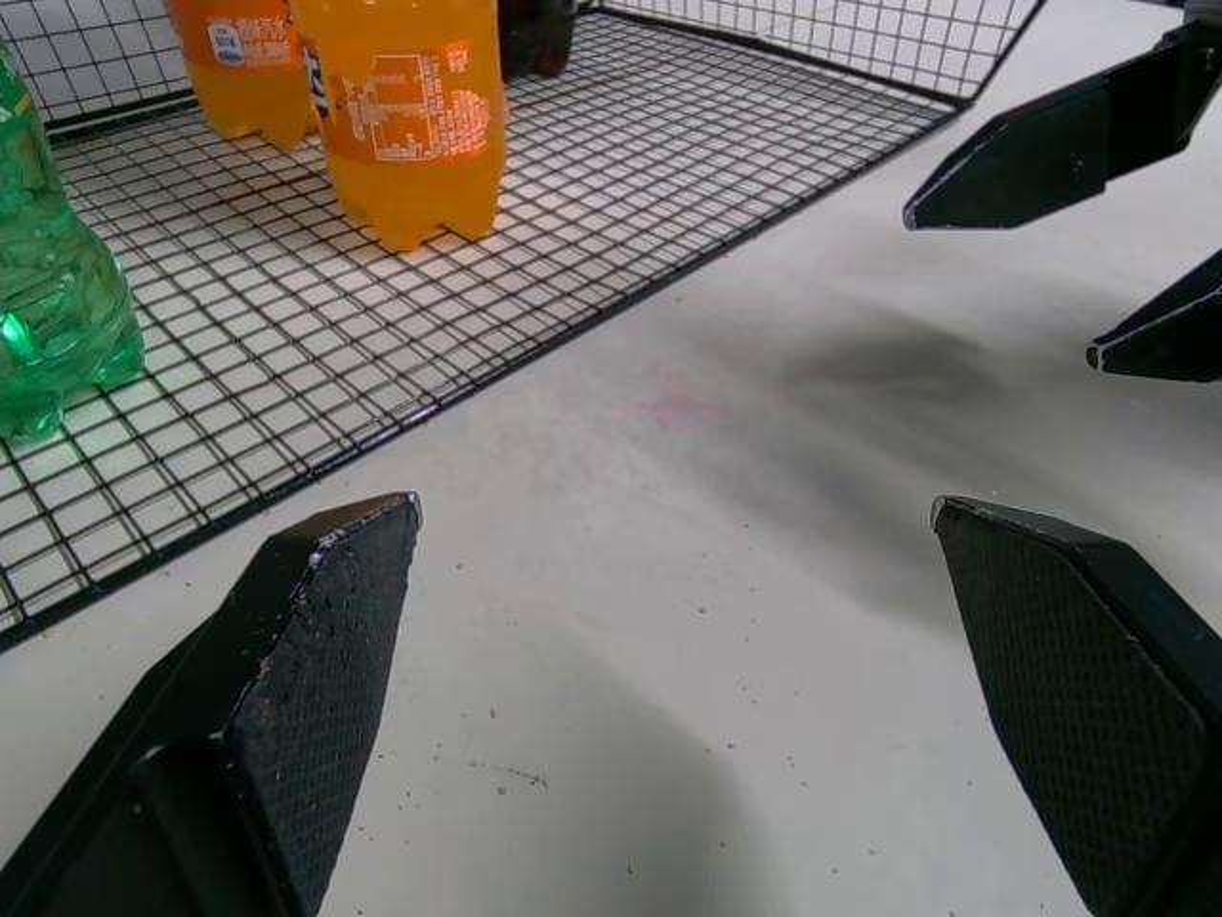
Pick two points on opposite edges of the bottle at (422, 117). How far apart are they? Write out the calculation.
Physical span: about 6.0 cm
Edge pixels: (321, 127), (504, 110)
Span in pixels = sqrt((504 - 321)^2 + (127 - 110)^2) = 184 px
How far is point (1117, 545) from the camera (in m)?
0.075
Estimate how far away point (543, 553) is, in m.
0.173
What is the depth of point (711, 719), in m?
0.144
